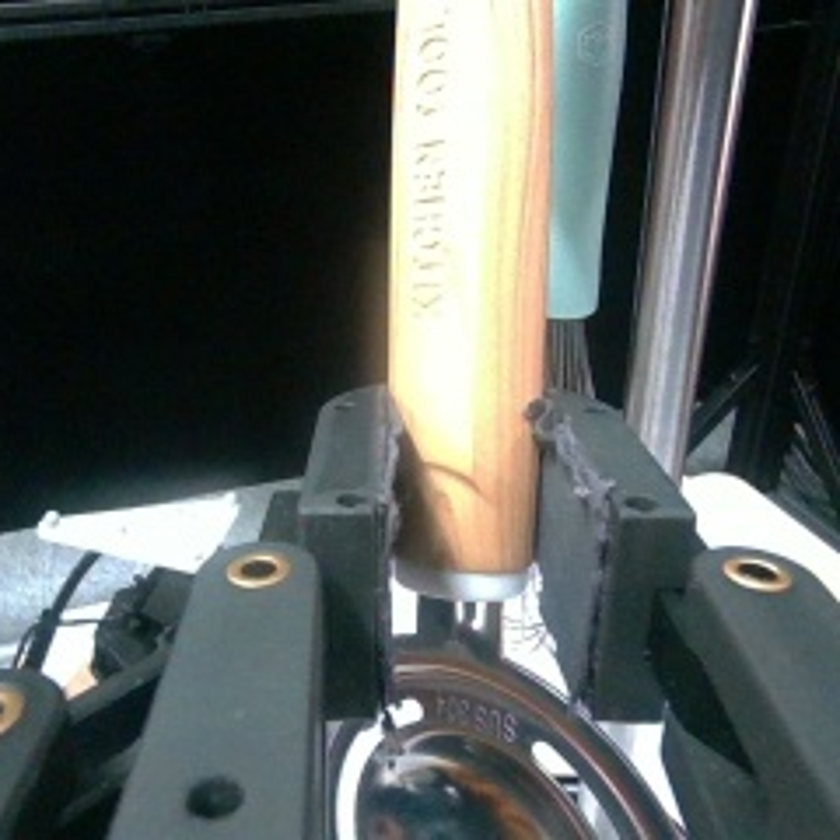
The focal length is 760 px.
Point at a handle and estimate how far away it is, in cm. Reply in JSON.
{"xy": [474, 68], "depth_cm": 10.0}
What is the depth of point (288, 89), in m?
1.068
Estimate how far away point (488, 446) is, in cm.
10.4
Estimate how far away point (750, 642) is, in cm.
6.2
